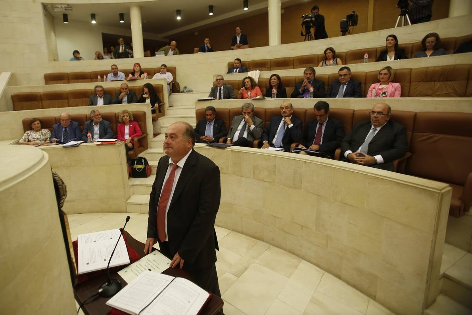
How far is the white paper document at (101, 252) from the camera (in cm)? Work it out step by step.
Edges: (77, 256), (126, 245)
Actual span parallel to the image plane: about 25.4 cm
Span in pixels = sqrt((126 - 77)^2 + (256 - 245)^2) = 50 px
Focal length: about 260 px
Depth = focal length * actual span / span in pixels = 260 * 25.4 / 50 = 132.1 cm
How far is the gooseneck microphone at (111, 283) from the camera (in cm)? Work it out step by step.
Edges: (129, 216), (102, 297)
Actual span parallel to the image plane: about 36.3 cm
Span in pixels = sqrt((129 - 102)^2 + (297 - 216)^2) = 85 px
Depth = focal length * actual span / span in pixels = 260 * 36.3 / 85 = 111.0 cm
